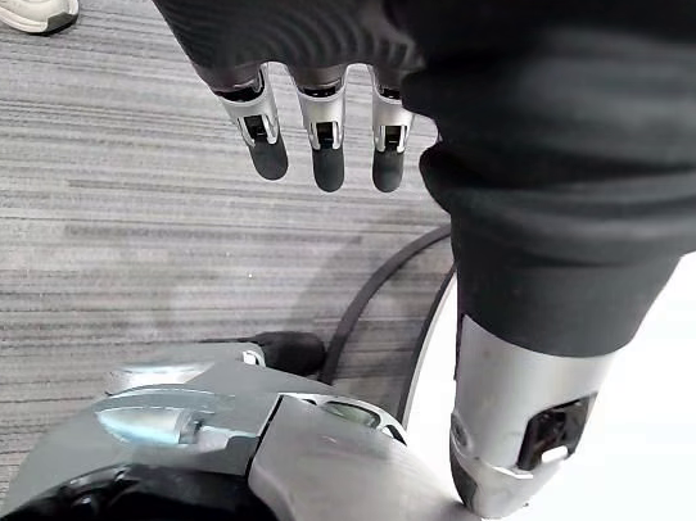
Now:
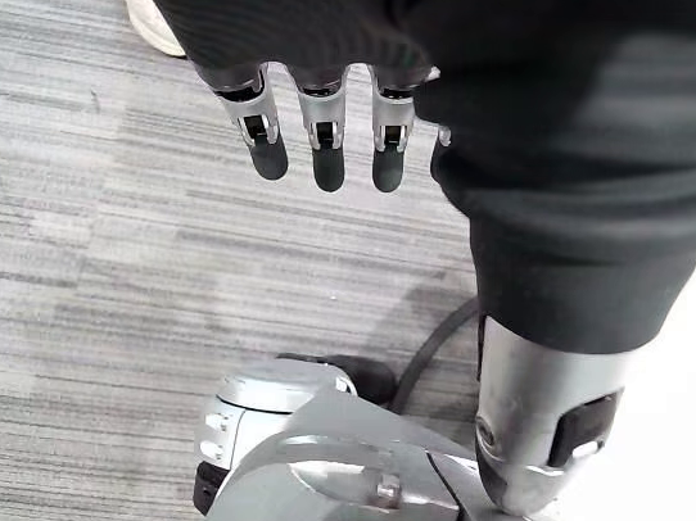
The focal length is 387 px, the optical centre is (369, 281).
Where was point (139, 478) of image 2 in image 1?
hidden
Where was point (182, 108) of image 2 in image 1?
[51, 91]
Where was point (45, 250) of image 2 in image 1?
out of view
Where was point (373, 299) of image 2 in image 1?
[292, 272]
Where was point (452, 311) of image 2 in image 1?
[373, 272]
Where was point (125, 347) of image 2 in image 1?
[23, 358]
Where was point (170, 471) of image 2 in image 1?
hidden
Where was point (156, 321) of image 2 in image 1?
[55, 326]
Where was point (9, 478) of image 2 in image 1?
out of view
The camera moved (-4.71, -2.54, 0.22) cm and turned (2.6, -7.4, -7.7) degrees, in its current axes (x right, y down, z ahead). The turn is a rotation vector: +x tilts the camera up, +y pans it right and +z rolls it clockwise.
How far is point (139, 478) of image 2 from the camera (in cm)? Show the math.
Same point in image 1: hidden, so can't triangulate
Depth ≈ 54.2 cm
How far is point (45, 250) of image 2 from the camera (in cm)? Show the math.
Same point in image 1: out of view, so can't triangulate
Depth ≈ 57.0 cm
